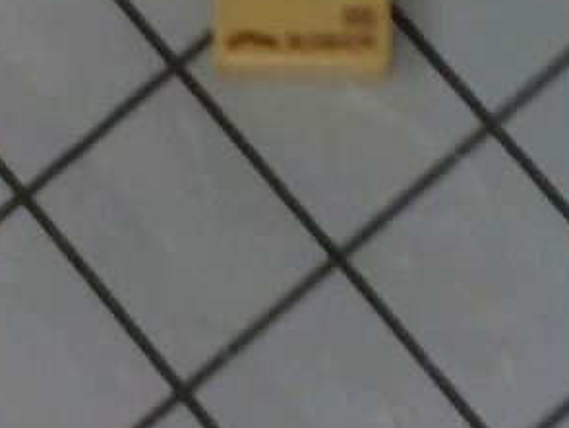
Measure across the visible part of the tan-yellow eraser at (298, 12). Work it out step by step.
Actual span ~ 3.8 cm
Opposite edges: (215, 12), (389, 12)
Span in the image = 389 - 215 = 174 px
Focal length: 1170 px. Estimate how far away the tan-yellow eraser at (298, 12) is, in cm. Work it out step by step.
Distance from the camera = focal length * actual span / span in the image = 1170 * 3.8 / 174 = 25.6 cm
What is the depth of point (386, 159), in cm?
26.1
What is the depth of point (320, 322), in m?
0.259
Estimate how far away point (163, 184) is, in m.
0.260
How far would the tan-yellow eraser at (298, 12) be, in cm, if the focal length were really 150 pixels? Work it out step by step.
Distance from the camera = focal length * actual span / span in the image = 150 * 3.8 / 174 = 3.3 cm
